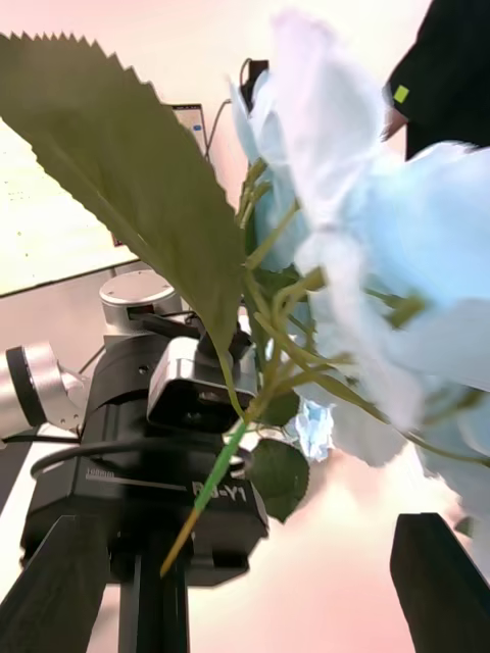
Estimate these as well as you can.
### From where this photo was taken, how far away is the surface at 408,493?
50.4 centimeters

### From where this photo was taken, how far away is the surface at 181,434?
20.5 centimeters

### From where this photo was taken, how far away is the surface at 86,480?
18.0 centimeters

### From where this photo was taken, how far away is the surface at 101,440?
20.5 centimeters

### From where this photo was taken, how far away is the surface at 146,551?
18.7 centimeters

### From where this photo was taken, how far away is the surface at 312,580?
42.2 centimeters

